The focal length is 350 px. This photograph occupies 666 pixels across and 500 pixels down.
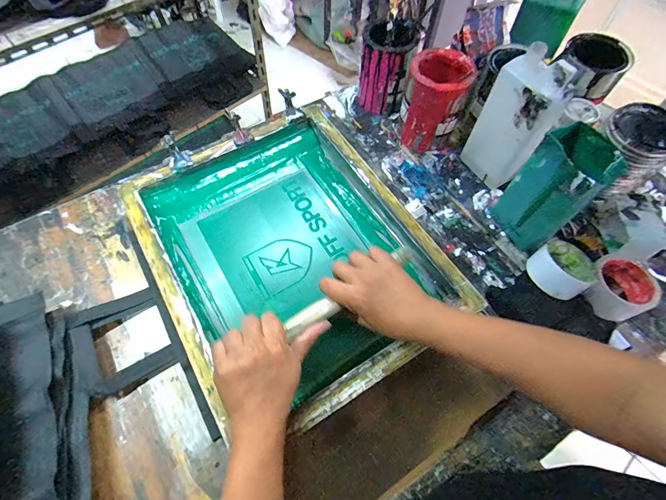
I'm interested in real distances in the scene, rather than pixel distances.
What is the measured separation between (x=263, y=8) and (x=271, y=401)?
2.471m

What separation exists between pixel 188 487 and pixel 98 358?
22.2 cm

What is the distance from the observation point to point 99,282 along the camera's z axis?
568 millimetres

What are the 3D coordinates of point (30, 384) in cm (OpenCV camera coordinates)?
(-38.7, 17.2, 44.3)

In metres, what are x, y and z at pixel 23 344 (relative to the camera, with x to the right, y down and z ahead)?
(-0.413, 0.127, 0.462)

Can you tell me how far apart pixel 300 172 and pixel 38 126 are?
114.6cm

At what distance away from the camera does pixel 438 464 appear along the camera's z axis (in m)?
0.455

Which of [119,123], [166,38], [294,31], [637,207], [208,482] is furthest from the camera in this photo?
[294,31]

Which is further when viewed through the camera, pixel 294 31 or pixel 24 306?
pixel 294 31

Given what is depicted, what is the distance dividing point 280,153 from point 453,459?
1.914ft

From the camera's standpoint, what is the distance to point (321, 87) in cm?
218.3

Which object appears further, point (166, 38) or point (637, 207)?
point (166, 38)

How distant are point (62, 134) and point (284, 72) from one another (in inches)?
60.36

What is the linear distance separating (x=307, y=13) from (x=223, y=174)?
6.495 feet

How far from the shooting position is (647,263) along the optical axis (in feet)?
1.933

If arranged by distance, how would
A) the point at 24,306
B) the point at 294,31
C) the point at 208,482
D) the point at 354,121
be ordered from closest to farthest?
1. the point at 208,482
2. the point at 24,306
3. the point at 354,121
4. the point at 294,31

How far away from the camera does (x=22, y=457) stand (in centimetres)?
39.8

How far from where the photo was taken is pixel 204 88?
131.9 cm

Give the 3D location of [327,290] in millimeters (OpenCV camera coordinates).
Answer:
(-7, 50, 424)

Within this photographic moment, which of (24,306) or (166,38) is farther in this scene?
(166,38)

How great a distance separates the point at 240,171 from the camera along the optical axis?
662 millimetres

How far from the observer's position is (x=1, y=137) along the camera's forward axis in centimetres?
119.2

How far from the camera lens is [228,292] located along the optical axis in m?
0.555
